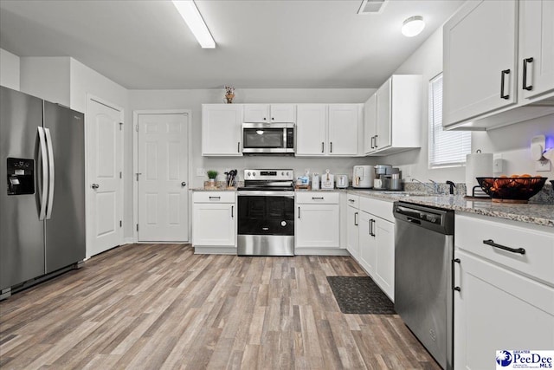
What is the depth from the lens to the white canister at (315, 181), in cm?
419.9
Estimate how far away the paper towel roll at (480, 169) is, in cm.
194.1
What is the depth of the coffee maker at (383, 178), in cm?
359.4
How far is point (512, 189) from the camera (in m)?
1.525
